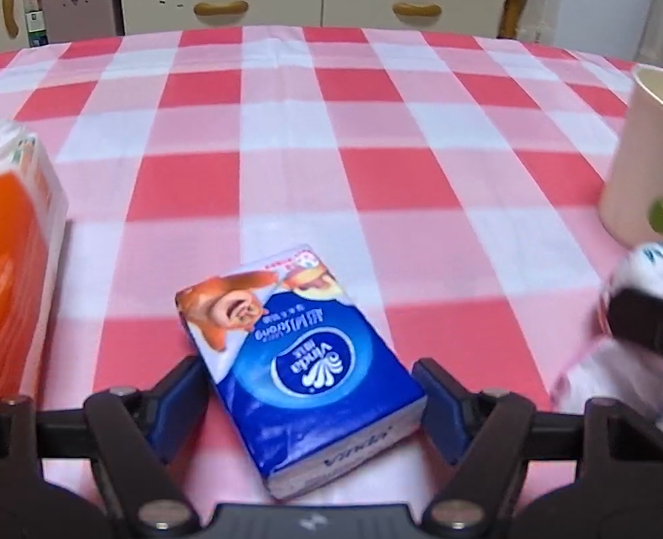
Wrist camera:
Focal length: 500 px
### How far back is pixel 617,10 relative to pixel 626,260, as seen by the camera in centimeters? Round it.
87 centimeters.

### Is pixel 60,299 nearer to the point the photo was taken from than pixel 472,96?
Yes.

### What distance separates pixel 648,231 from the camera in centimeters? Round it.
20 centimeters.

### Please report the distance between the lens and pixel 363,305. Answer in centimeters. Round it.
18 centimeters.

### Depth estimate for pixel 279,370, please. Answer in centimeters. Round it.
12 centimeters.

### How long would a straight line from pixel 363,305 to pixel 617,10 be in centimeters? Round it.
133 centimeters.

